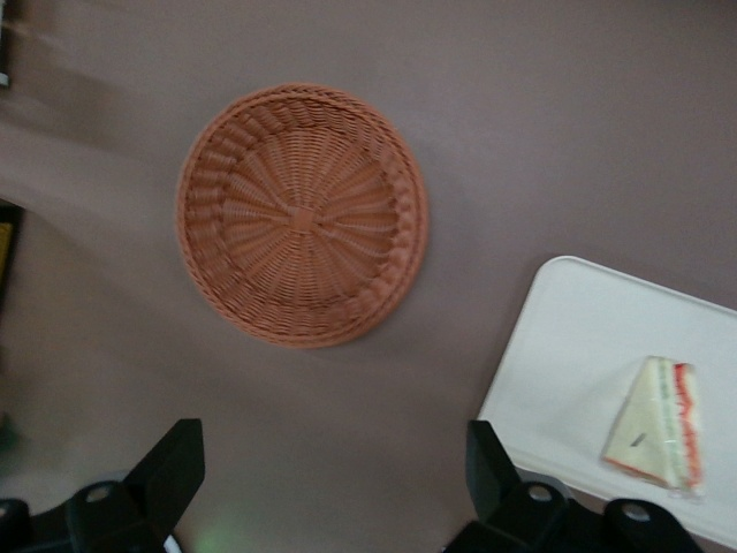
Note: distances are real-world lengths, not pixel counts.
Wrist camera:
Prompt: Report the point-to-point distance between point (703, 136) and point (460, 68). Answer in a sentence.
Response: From point (703, 136) to point (460, 68) it is 0.276 m.

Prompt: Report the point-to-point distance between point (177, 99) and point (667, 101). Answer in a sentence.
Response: From point (177, 99) to point (667, 101) it is 0.573 m.

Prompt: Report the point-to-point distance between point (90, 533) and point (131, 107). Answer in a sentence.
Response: From point (90, 533) to point (131, 107) it is 0.606 m.

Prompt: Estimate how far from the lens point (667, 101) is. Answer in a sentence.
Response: The picture puts point (667, 101) at a depth of 0.486 m.

